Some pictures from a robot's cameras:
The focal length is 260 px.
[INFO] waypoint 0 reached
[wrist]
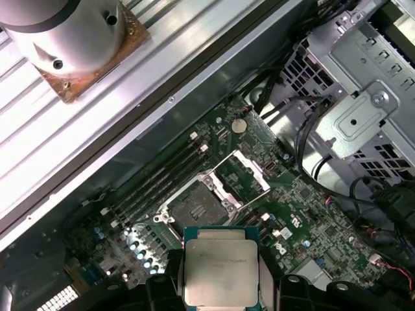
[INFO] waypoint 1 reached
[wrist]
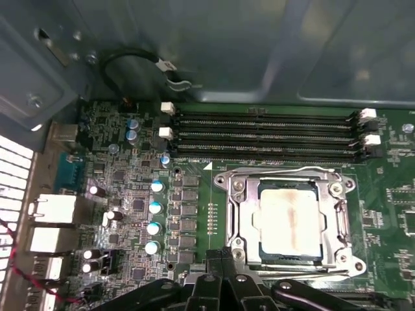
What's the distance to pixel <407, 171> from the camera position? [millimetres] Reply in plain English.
Pixel <407, 171> sits about 190 mm away.
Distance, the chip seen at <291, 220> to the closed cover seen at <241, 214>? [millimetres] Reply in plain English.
About 33 mm, straight-line.
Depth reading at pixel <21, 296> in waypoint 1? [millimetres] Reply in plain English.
About 147 mm.
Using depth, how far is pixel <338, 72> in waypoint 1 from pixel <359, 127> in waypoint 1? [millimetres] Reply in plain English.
roughly 47 mm
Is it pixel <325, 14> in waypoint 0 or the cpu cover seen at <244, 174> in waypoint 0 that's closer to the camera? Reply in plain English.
That's pixel <325, 14> in waypoint 0.
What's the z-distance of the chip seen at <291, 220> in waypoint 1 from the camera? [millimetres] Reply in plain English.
It's 172 mm away.
